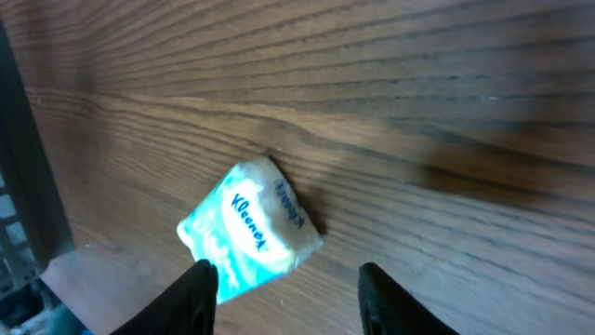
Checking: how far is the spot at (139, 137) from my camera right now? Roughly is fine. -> Approximately 22 centimeters.
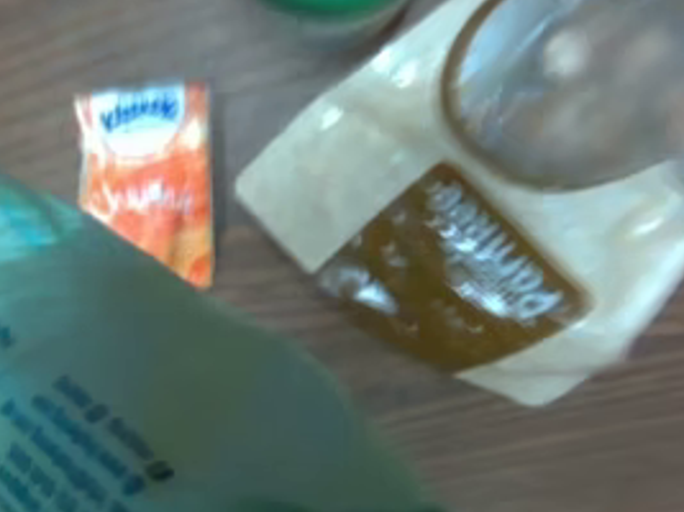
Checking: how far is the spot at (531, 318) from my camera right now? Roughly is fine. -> Approximately 29 centimeters.
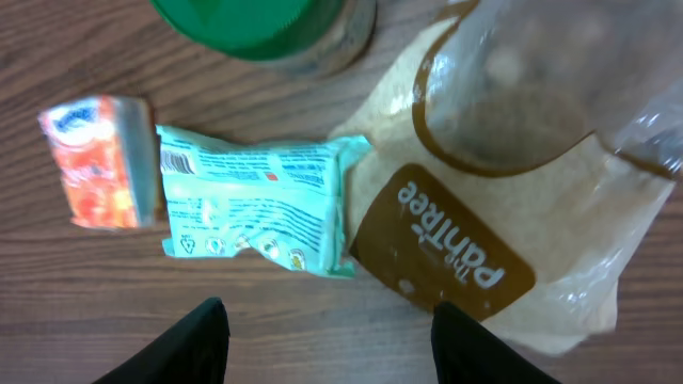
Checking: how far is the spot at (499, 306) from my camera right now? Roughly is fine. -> Approximately 14 centimeters.
